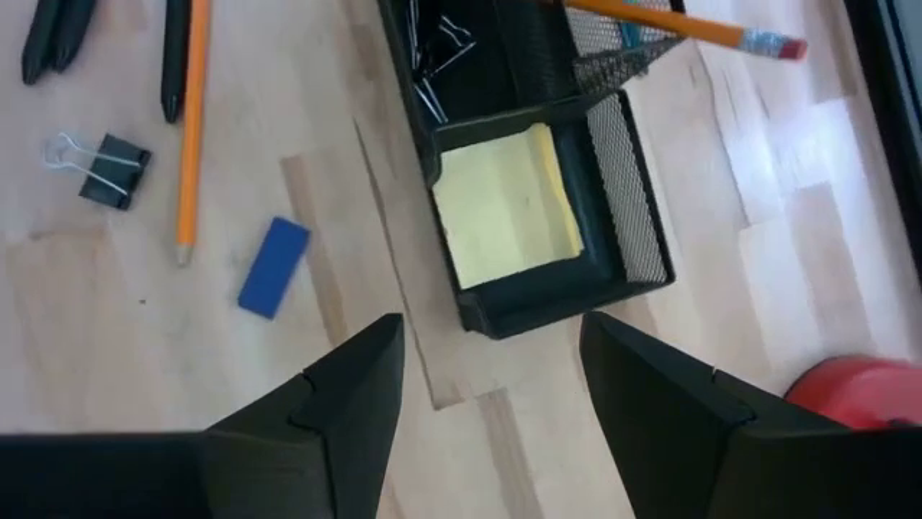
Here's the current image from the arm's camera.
the small blue eraser-like block overall length = 0.049 m
the small blue eraser-like block grasp width = 0.020 m
depth of the organizer = 0.267 m
